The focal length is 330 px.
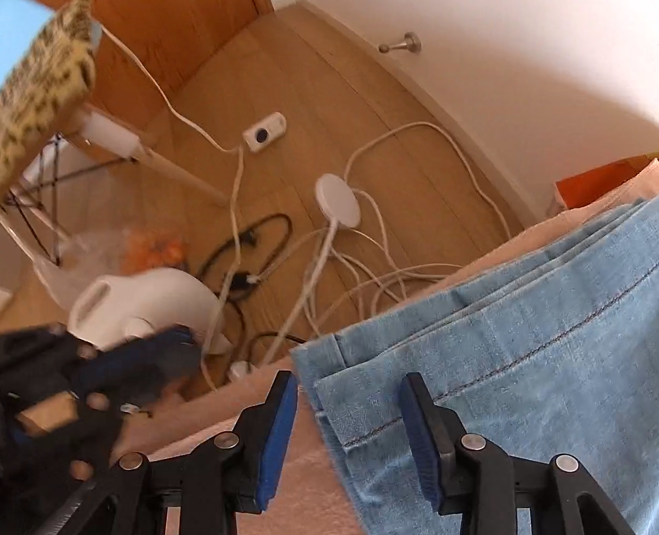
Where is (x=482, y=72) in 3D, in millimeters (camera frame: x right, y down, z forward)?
(235, -316, 410)

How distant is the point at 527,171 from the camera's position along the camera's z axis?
438 mm

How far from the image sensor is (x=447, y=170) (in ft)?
1.84

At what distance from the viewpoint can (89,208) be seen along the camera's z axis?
2.382 feet

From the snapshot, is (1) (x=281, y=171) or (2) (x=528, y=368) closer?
(2) (x=528, y=368)

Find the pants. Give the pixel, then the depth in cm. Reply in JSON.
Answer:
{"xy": [579, 362], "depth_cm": 10.0}

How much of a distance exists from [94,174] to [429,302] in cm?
103.5

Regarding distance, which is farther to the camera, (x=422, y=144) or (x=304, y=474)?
(x=422, y=144)

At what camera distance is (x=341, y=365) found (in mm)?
123

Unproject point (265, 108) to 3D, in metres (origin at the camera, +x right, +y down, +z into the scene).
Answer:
(-0.154, -0.378, 0.701)

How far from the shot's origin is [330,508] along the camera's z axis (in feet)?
0.35

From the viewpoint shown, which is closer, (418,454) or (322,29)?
(418,454)

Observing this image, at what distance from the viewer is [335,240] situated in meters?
0.54

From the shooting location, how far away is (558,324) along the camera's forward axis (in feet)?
0.35

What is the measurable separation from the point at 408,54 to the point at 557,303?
2.161 ft

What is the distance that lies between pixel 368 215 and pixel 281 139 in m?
0.27

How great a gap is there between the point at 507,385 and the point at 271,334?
44.2cm

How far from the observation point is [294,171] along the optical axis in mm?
615
